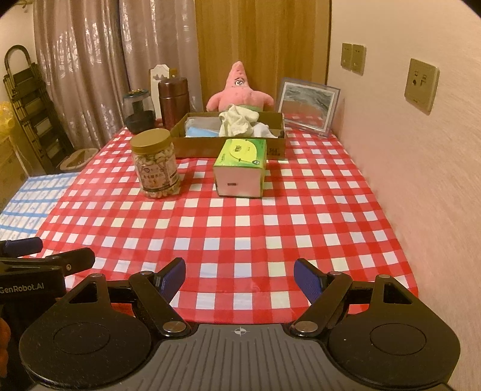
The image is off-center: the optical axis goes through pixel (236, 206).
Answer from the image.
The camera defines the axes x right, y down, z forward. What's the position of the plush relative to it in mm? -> (-1, -398, 690)
